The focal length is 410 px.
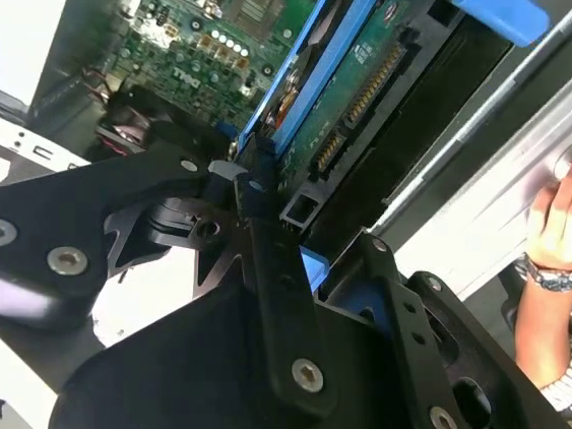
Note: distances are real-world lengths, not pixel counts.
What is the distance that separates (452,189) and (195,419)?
0.808 feet

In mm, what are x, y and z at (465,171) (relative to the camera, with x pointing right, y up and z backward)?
(115, 28, -261)

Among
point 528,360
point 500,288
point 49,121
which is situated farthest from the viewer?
point 500,288

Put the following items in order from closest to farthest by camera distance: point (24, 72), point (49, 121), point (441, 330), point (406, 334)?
1. point (406, 334)
2. point (441, 330)
3. point (24, 72)
4. point (49, 121)

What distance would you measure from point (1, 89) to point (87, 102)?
0.081 metres

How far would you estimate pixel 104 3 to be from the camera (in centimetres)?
27.1

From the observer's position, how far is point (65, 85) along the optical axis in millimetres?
282

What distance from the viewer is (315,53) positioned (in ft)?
0.545

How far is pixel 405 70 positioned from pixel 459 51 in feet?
0.045

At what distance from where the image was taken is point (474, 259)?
0.541m

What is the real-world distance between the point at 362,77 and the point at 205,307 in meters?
0.078

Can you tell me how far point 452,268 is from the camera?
549 millimetres

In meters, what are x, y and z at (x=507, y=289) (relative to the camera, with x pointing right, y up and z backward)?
(0.389, -0.131, -0.726)

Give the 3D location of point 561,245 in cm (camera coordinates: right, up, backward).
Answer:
(30.4, -3.4, -45.5)

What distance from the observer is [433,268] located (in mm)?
546

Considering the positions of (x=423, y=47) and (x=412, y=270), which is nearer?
(x=423, y=47)

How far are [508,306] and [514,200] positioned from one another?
25.2 centimetres

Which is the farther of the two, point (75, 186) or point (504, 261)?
point (504, 261)

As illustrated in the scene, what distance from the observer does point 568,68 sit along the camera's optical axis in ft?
0.742

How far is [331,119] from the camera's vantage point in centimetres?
12.1

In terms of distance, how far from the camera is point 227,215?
112 mm

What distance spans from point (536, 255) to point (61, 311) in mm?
574
